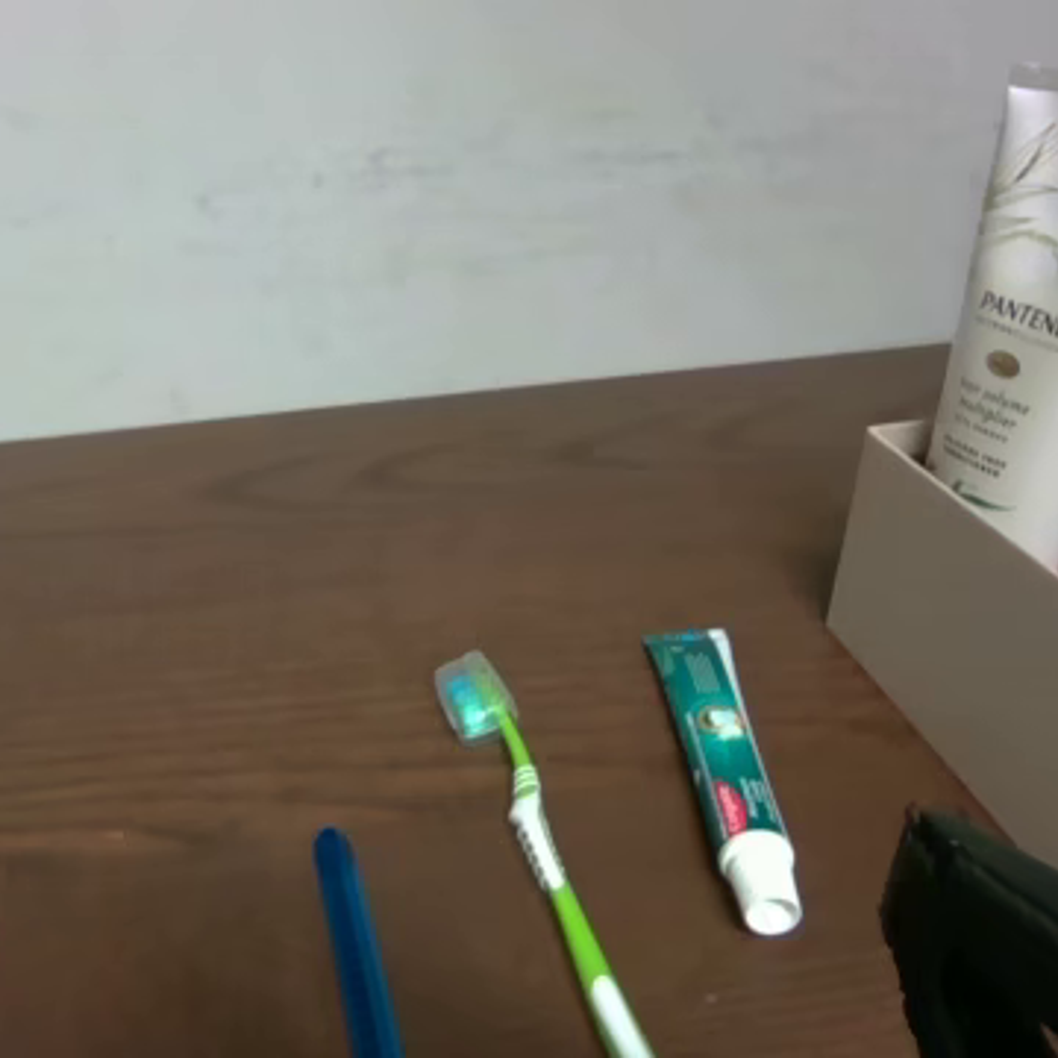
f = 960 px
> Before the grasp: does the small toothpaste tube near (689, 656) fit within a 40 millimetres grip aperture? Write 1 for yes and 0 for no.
1
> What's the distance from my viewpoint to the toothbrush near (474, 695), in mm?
363 millimetres
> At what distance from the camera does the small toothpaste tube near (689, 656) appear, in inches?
14.5 inches
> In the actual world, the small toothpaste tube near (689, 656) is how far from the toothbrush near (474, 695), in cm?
8.4 centimetres
